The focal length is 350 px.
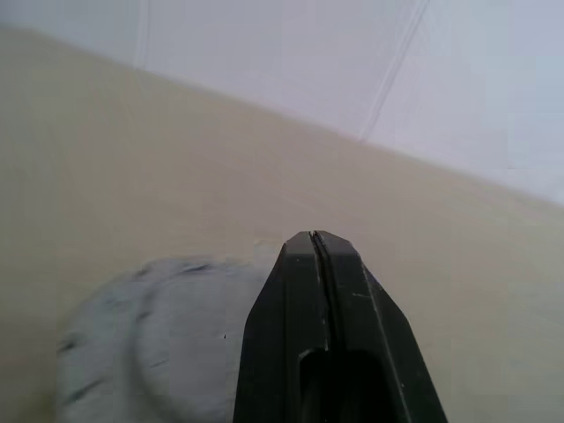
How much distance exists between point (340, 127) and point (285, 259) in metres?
0.54

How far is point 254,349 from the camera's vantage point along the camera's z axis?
6.0 centimetres

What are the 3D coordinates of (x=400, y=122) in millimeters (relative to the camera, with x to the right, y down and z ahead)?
(204, -155, 576)

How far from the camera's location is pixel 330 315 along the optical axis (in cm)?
6.3

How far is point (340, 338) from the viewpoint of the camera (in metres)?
0.06

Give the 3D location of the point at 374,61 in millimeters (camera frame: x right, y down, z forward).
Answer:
(148, -240, 531)

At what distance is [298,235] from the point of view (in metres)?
0.09

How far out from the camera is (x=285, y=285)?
0.225 feet

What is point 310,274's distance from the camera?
0.232 feet

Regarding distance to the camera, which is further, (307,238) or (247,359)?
(307,238)

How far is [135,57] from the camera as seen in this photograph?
0.53 m

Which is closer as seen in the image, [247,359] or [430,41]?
[247,359]

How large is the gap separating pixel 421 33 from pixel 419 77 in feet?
0.21

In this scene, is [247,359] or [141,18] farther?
[141,18]

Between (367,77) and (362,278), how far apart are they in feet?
1.77

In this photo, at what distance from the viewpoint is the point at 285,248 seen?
8.1 cm

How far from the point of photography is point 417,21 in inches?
19.86

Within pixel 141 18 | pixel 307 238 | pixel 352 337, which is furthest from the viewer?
pixel 141 18

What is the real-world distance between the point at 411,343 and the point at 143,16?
1.943 feet

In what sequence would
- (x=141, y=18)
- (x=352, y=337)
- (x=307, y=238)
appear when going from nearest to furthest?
(x=352, y=337) < (x=307, y=238) < (x=141, y=18)

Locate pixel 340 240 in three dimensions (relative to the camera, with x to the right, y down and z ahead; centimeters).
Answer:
(1.5, 0.6, 8.3)

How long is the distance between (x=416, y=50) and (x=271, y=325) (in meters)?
0.58

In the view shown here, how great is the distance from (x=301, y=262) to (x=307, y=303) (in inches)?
0.47
